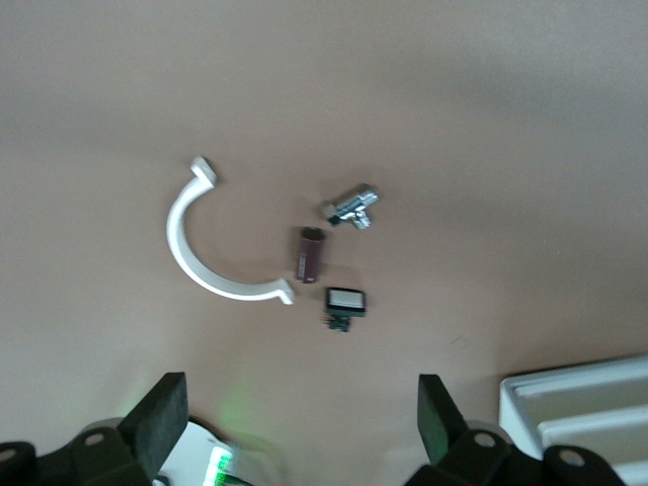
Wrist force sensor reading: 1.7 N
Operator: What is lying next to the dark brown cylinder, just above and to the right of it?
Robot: A shiny silver metal fitting is lying there.
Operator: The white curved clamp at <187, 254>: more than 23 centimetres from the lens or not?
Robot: yep
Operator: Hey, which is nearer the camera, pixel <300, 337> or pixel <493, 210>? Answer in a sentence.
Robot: Comparing pixel <300, 337> and pixel <493, 210>, the smaller distance from the camera belongs to pixel <493, 210>.
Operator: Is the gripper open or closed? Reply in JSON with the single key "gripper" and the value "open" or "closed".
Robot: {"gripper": "open"}
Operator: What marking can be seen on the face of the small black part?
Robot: It has a pale grey rectangle on its face.
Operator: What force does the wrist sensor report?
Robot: 1.7 N
